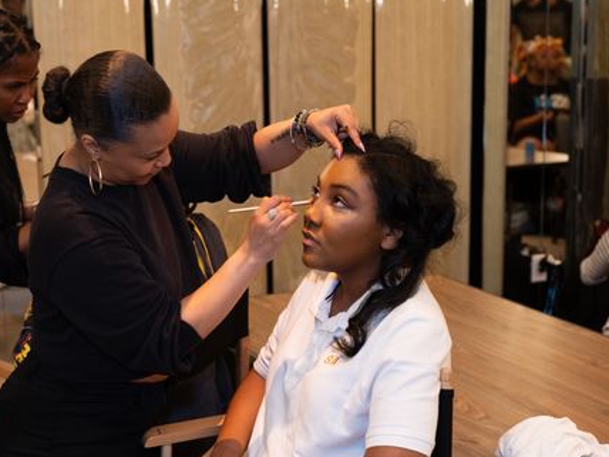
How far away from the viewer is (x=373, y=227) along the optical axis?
1928 millimetres

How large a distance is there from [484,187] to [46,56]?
176 cm

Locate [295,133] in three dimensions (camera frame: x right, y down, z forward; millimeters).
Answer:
(-18, -185, 2290)

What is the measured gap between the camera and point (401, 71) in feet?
13.7

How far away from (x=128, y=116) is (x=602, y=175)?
9.96 feet

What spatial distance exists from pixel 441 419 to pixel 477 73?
9.07ft

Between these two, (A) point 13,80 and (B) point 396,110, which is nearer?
(A) point 13,80

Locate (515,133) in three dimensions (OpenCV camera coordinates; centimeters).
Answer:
(79, -35, 446)

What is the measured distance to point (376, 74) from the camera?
4128 mm

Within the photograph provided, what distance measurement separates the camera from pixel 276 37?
3.92 meters

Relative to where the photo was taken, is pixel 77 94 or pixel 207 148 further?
pixel 207 148

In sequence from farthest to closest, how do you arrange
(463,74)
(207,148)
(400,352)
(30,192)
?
(463,74) → (30,192) → (207,148) → (400,352)

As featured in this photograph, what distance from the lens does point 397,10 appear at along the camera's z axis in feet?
13.5

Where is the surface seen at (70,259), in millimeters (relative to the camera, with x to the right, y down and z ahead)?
(-374, 50, 1855)

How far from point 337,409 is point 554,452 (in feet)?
1.14

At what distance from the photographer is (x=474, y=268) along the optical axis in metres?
4.56

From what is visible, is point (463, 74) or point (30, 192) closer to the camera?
point (30, 192)

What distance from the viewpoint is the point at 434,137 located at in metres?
4.29

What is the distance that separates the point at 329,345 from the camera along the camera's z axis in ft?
6.36

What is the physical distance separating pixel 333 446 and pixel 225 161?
0.70 metres

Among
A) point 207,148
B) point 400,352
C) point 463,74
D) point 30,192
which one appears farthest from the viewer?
point 463,74

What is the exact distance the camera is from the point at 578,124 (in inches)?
177

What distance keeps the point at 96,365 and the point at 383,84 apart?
7.87 ft
